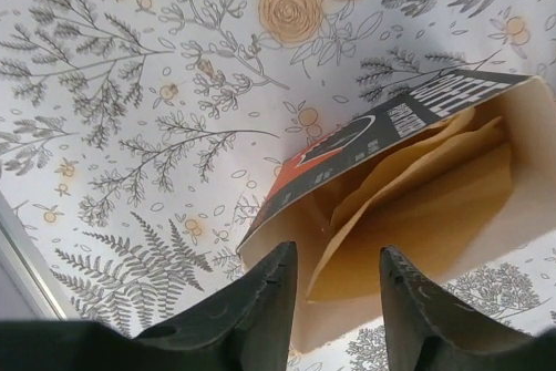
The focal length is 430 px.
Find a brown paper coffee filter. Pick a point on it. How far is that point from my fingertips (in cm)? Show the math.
Where the fingertips would meet: at (337, 250), depth ≈ 14.9 cm
Brown paper coffee filter: at (433, 223), depth ≈ 20.9 cm
Ahead = object depth - fingertip depth = 20.9 - 14.9 = 6.0 cm
Right of the fingertips ≈ 4.6 cm
Down from the fingertips ≈ -0.5 cm
Distance = √(ahead² + right² + down²) = √(6.0² + 4.6² + (-0.5)²) = 7.6 cm
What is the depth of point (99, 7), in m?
0.27
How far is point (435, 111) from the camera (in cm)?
17.2
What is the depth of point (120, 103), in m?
0.28
